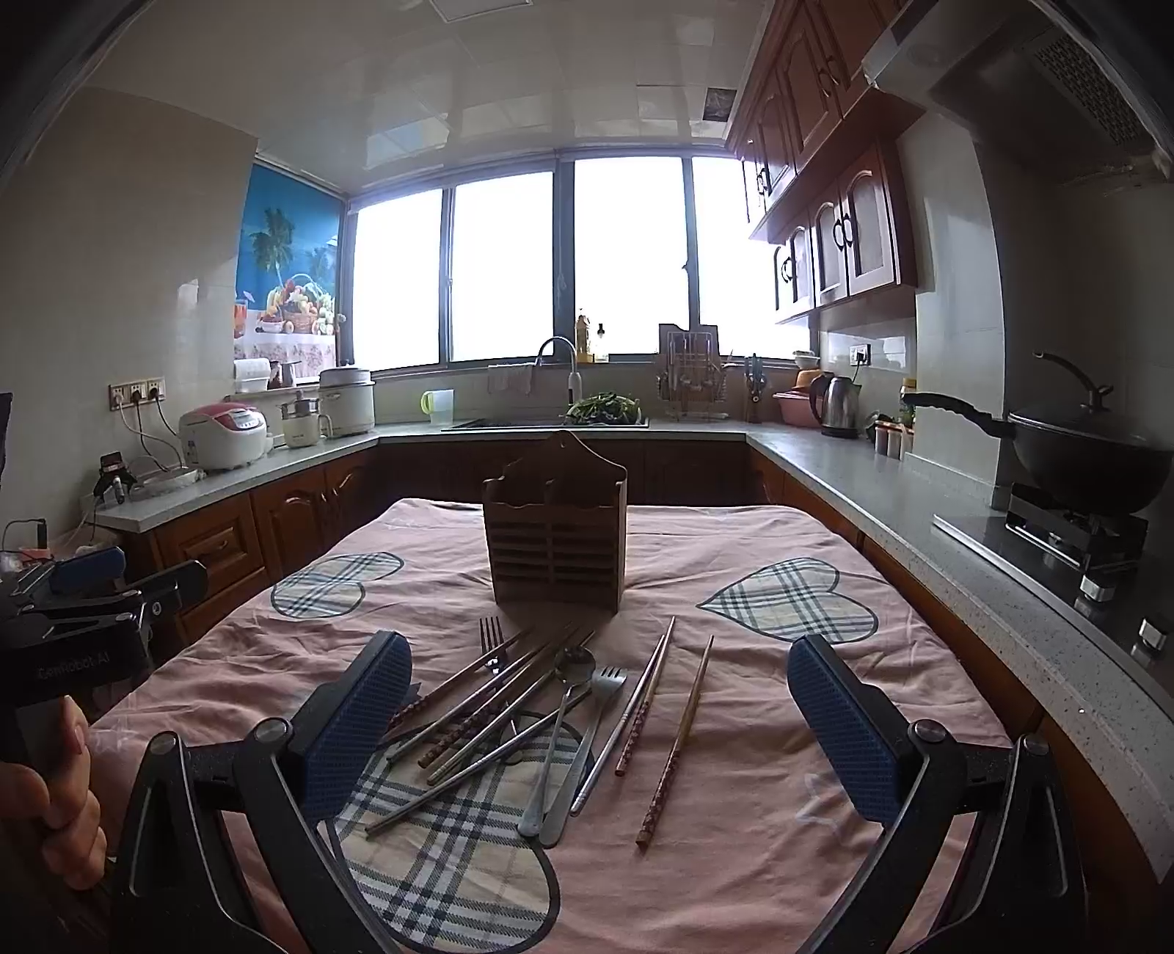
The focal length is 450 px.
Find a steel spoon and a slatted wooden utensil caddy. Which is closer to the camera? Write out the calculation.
Steel spoon: at (575, 665), depth ≈ 35.4 cm
Slatted wooden utensil caddy: at (556, 540), depth ≈ 46.9 cm
Compare the depths: 35.4 < 46.9
Closer: steel spoon
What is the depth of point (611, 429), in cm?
157.9
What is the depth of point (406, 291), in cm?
224.1
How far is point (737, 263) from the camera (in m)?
2.035
